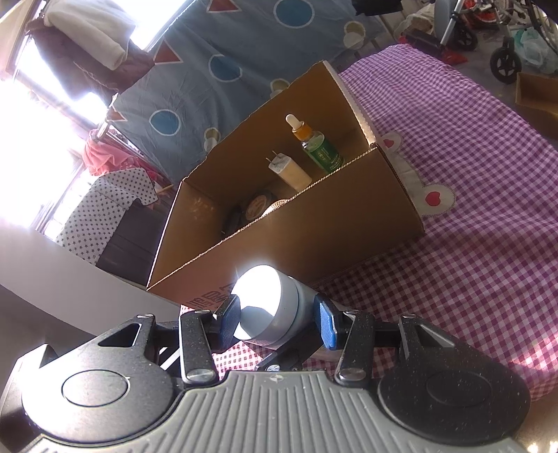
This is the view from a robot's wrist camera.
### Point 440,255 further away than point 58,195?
no

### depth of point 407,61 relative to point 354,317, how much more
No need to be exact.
223 mm

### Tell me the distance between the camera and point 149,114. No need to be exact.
1394 mm

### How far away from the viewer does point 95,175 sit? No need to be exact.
1570 mm

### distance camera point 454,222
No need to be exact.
183 mm

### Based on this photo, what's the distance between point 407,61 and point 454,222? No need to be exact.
313 mm

